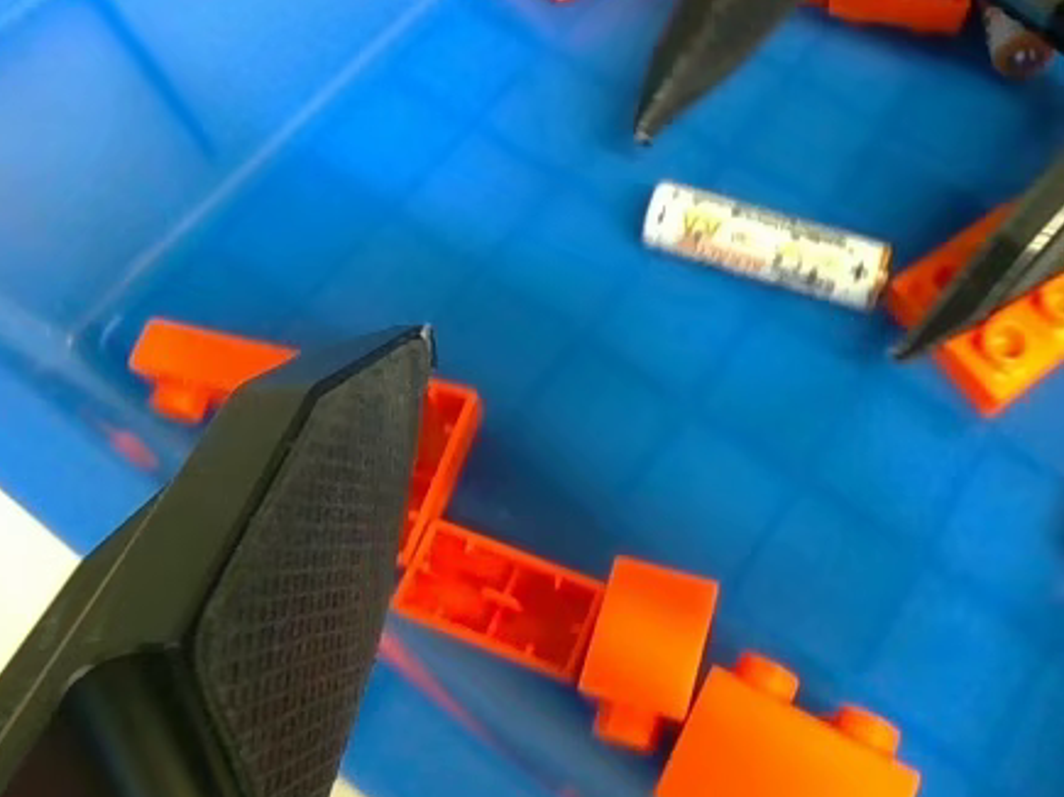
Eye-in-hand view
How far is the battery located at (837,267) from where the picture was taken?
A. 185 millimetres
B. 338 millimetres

A. 185 millimetres

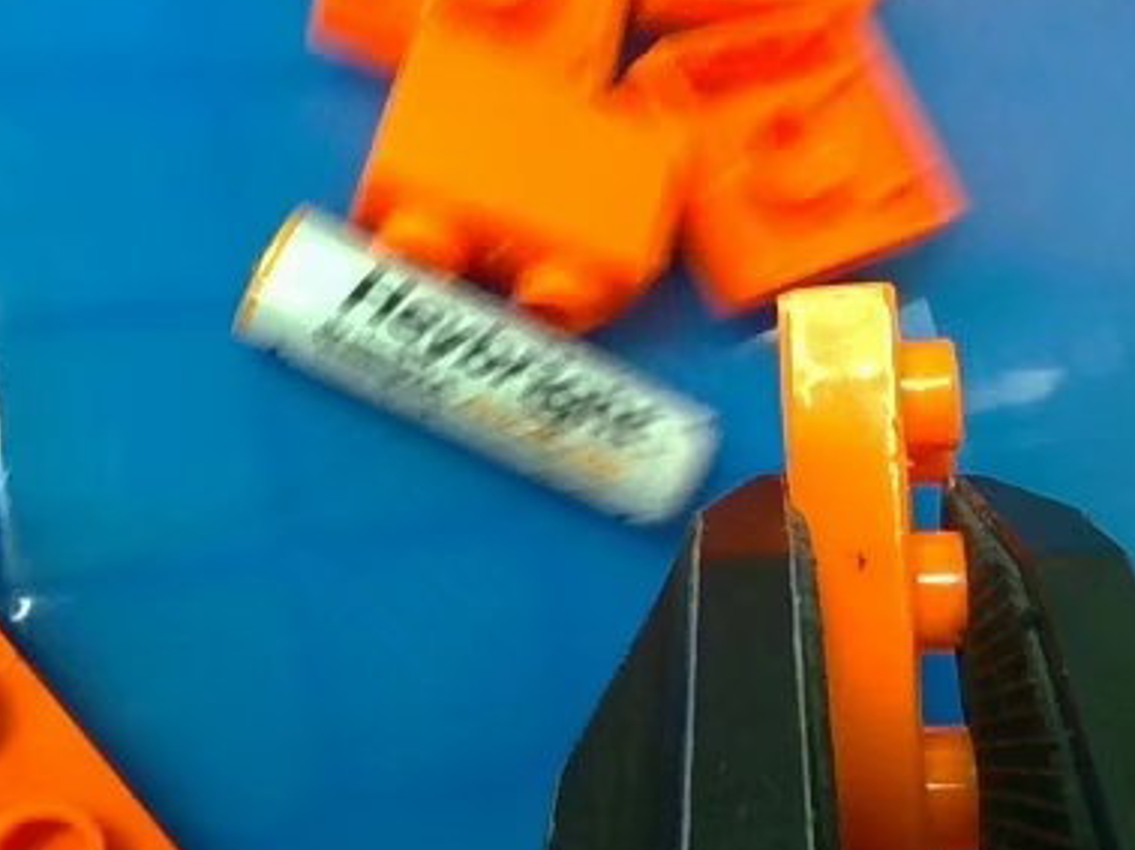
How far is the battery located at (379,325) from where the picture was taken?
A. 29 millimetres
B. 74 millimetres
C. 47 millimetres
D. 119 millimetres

D. 119 millimetres

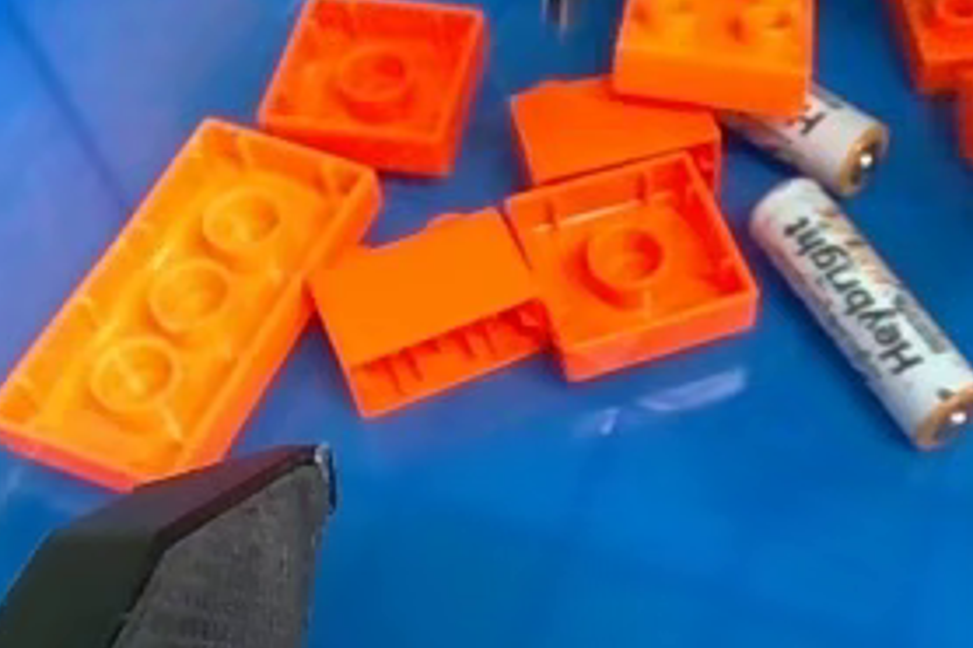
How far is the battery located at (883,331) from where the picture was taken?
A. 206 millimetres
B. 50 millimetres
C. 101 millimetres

A. 206 millimetres

